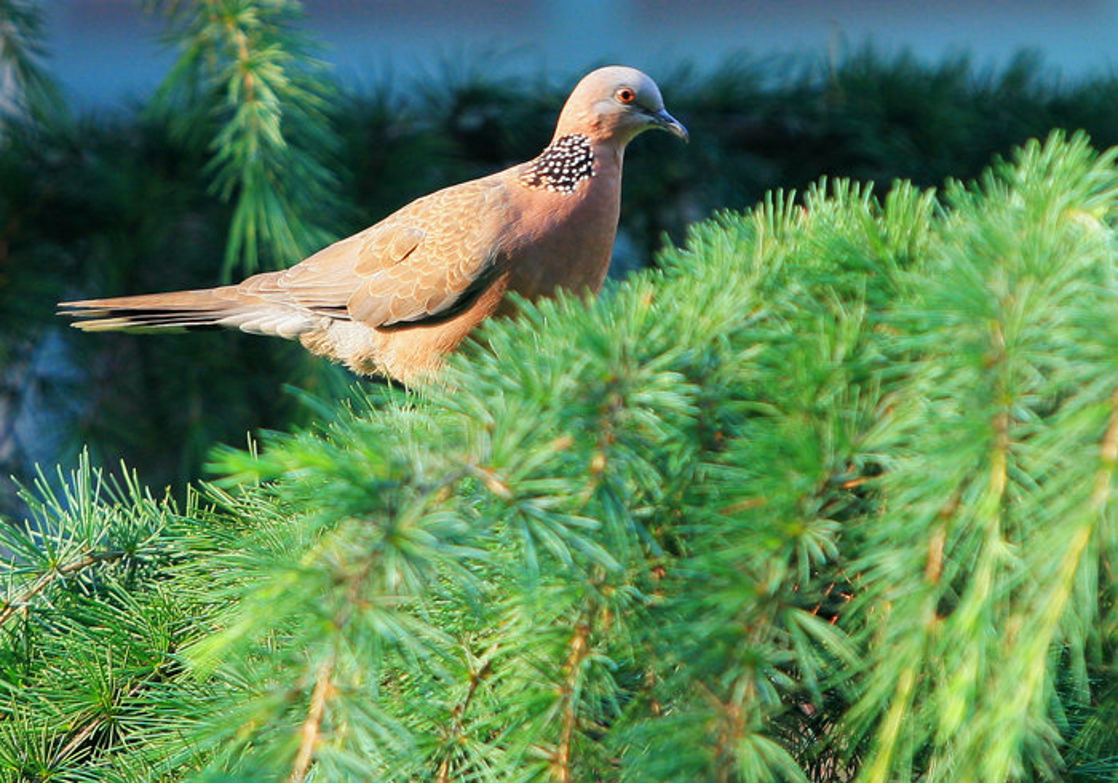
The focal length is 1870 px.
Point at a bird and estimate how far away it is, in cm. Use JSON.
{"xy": [438, 253], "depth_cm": 82.9}
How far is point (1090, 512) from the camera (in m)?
0.44
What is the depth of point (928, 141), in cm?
102.7
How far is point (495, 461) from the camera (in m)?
0.47
